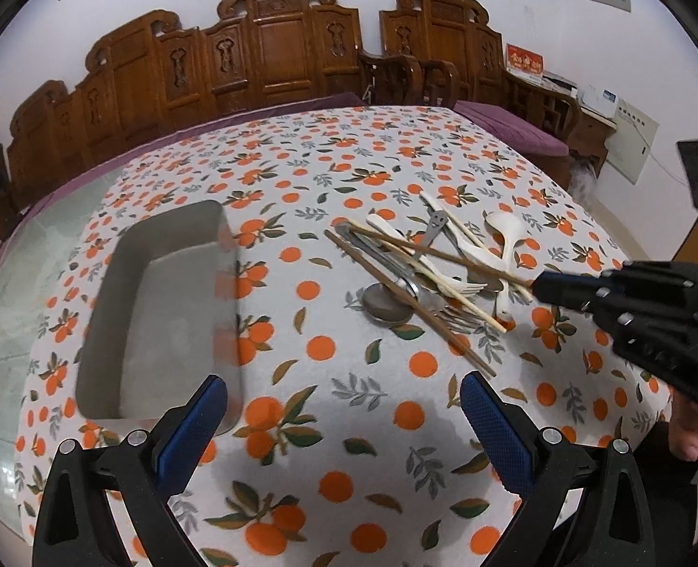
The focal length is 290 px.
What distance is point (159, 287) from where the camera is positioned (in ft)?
0.811

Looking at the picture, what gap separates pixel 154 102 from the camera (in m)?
0.881

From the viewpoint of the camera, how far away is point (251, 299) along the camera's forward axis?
0.240 metres

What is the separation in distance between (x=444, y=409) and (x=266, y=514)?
0.452ft

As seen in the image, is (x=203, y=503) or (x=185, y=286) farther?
(x=185, y=286)

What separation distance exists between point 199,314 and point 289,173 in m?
0.245

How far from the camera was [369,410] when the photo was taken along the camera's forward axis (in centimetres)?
17.9

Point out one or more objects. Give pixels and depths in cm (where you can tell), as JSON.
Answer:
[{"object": "orange-print tablecloth", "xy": [344, 467], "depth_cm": 15.3}, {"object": "empty grey tray", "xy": [166, 314], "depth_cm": 22.6}, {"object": "bare glass tabletop", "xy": [11, 267]}]

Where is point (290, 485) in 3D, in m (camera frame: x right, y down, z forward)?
(-0.036, 0.125, 0.144)

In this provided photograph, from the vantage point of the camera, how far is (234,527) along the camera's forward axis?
121 mm

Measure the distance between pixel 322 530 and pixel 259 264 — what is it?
0.229 meters

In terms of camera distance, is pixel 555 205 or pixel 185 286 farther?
pixel 555 205

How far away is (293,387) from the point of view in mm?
189

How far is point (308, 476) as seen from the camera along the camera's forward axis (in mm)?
149

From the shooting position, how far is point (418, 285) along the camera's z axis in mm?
247

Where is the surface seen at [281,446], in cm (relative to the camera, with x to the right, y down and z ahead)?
(-4.4, 10.5, 16.1)

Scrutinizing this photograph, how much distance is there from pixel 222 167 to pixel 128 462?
462mm

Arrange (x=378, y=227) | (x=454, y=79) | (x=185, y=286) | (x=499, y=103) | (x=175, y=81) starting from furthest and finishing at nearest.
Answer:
(x=499, y=103), (x=175, y=81), (x=454, y=79), (x=378, y=227), (x=185, y=286)
